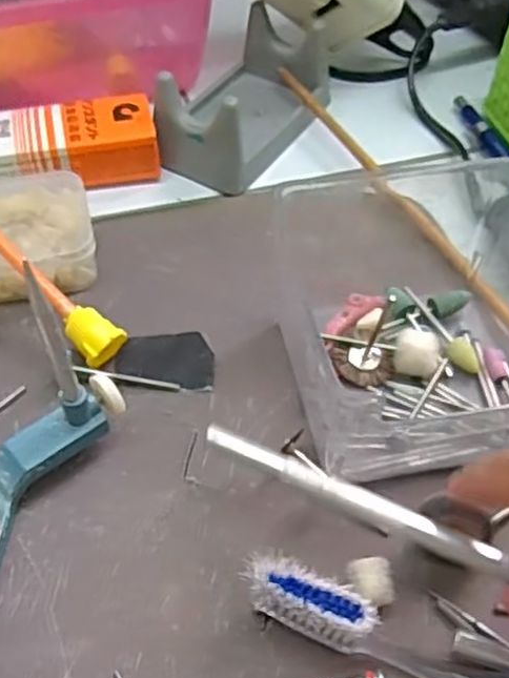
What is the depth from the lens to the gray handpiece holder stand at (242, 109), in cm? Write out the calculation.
Edges: (167, 170), (311, 27)
Actual size parallel to the image plane ≈ 10.0 cm
Size in pixels = √((311 - 167)² + (170 - 27)²) = 203 px
Focal length ≈ 710 px
Depth = focal length · actual size / size in pixels = 710 · 10.0 / 203 = 35.0 cm
